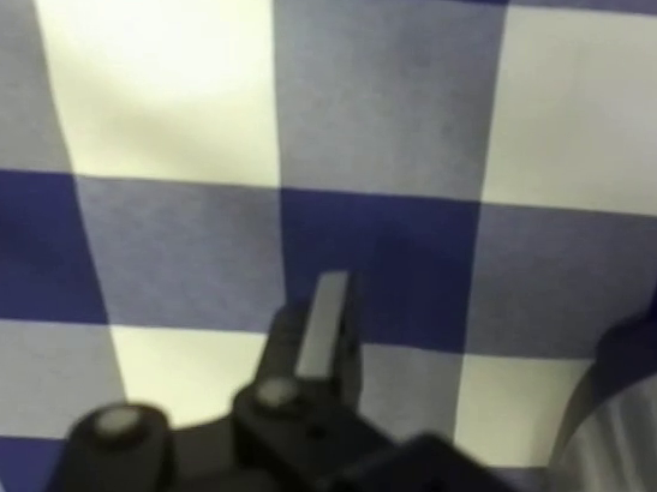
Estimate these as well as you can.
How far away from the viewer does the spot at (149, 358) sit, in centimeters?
21.9
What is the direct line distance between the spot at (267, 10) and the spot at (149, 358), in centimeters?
9.9
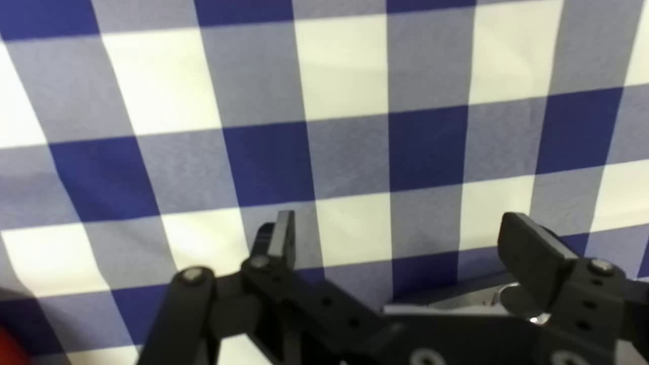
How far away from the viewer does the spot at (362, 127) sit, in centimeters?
18.7
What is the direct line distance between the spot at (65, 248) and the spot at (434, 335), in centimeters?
20.4
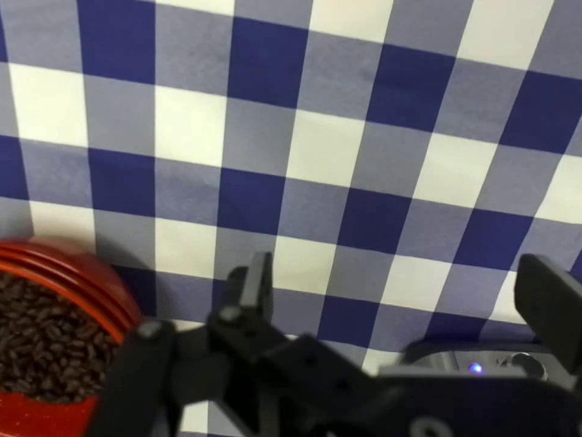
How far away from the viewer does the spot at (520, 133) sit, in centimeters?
25.9
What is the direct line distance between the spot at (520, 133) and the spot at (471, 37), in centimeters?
6.5
